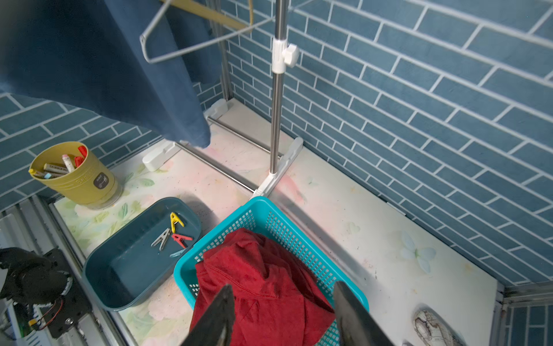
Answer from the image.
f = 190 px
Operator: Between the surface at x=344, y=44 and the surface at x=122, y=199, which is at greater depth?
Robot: the surface at x=122, y=199
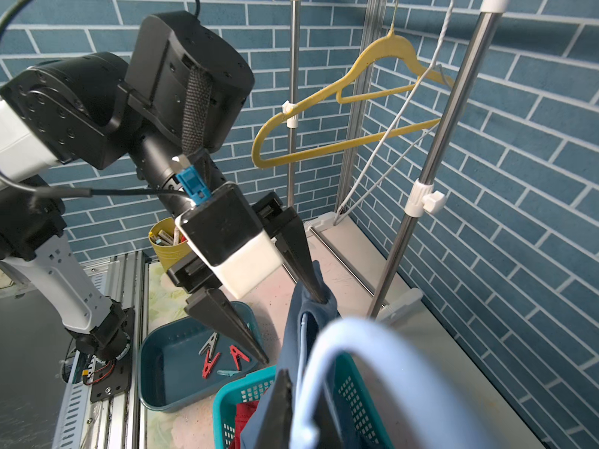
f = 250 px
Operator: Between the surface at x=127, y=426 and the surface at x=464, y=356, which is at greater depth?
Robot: the surface at x=464, y=356
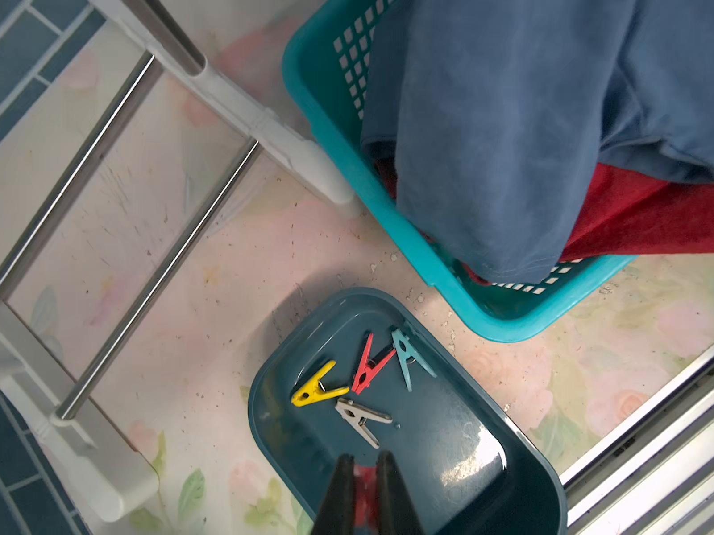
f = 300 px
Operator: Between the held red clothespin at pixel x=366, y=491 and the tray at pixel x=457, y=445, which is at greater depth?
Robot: the tray
